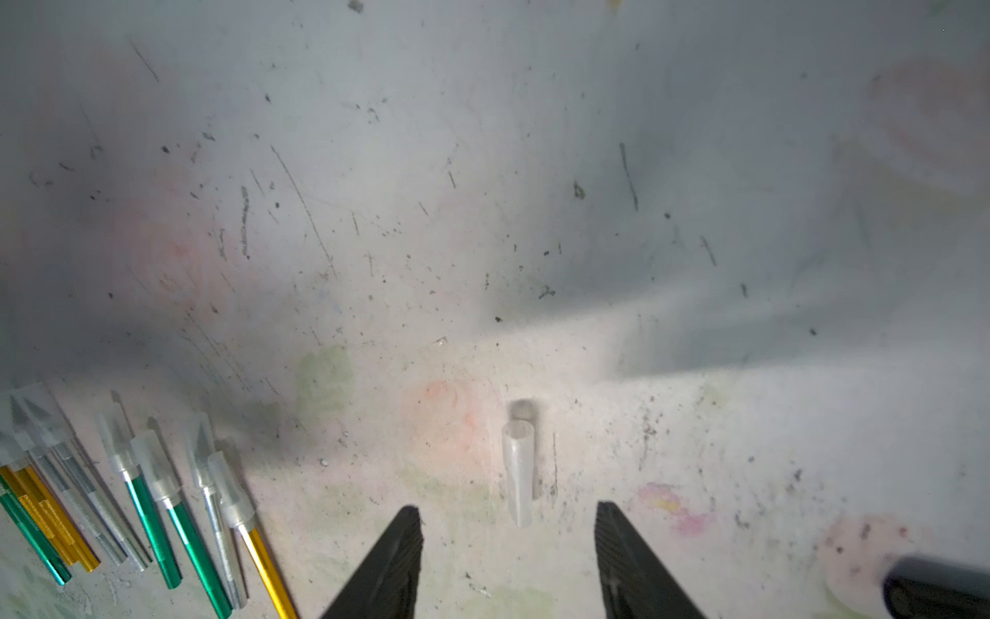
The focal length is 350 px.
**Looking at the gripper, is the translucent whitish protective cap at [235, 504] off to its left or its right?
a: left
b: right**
a

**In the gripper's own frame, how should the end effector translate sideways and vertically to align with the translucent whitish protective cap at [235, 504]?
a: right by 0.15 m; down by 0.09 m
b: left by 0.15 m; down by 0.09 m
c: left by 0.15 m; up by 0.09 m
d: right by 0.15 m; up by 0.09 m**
b

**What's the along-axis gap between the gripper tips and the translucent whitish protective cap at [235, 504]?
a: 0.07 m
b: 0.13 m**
a

